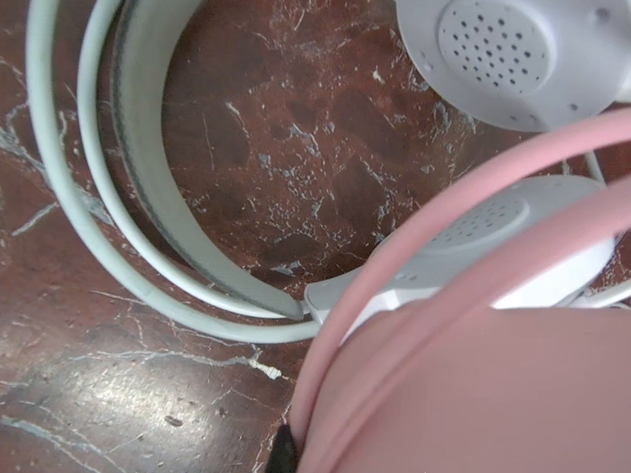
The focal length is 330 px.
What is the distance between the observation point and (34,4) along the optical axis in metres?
0.103

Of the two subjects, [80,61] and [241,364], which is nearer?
[80,61]

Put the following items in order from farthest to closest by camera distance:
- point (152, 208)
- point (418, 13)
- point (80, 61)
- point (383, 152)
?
point (383, 152)
point (418, 13)
point (80, 61)
point (152, 208)

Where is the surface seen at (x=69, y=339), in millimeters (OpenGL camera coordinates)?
(-117, -46, -149)

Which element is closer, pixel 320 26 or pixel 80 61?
pixel 80 61

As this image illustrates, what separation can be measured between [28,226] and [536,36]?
0.721 feet

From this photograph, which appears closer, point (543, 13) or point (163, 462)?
point (543, 13)

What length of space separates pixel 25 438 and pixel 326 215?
18.0cm

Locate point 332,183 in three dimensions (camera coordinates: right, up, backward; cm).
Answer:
(0.9, 2.8, -18.6)

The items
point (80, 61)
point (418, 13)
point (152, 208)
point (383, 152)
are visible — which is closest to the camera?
point (152, 208)

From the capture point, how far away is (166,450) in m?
0.170

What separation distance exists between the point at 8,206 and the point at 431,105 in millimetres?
220

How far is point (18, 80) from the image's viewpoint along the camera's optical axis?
133 mm

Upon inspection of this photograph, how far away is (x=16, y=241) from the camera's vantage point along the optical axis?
0.452 feet

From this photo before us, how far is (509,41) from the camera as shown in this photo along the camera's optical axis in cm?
14.0

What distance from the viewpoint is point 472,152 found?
0.218m

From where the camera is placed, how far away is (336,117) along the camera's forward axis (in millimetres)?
183

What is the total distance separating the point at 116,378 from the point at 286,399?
0.304 feet

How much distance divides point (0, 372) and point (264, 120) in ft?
0.541

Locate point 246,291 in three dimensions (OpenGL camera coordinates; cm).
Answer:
(-2.8, -2.1, -13.2)

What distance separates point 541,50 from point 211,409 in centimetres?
21.8

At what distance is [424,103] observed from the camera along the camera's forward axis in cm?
20.1

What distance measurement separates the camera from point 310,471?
6.4 centimetres
